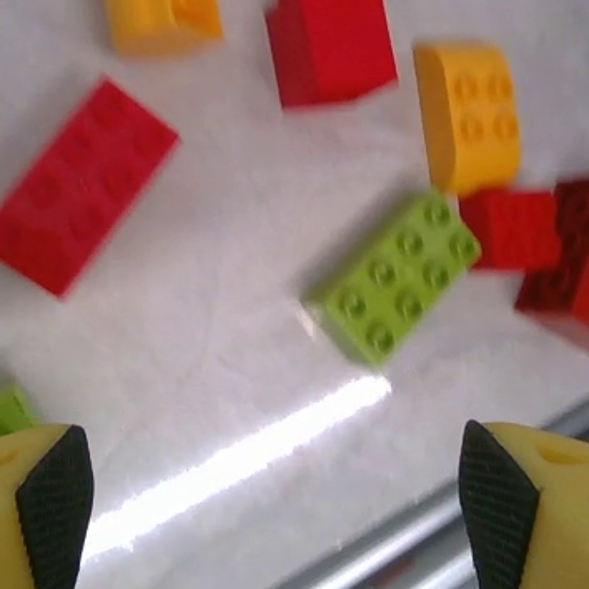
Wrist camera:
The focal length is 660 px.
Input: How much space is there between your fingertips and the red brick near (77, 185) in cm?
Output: Approximately 12.6 cm
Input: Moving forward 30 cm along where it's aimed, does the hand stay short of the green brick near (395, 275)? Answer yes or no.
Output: No
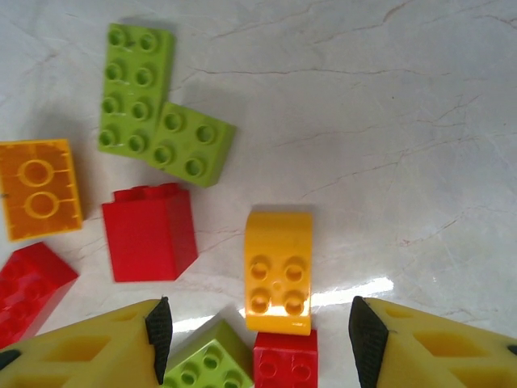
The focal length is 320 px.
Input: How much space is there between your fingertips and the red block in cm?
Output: Approximately 7.2 cm
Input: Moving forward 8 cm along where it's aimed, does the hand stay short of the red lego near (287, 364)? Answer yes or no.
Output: No
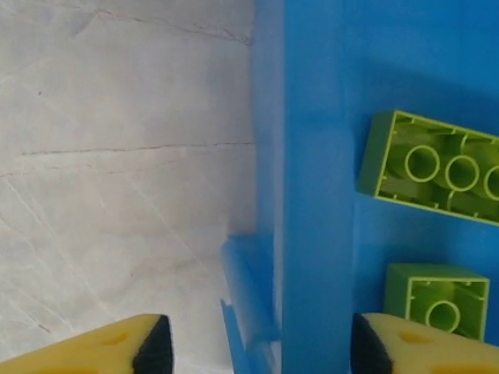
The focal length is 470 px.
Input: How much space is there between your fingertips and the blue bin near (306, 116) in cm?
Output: Approximately 4.7 cm
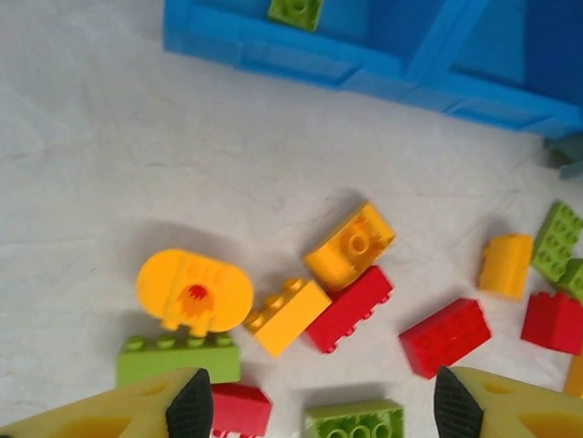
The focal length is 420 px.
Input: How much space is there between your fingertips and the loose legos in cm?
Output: Approximately 22.8 cm
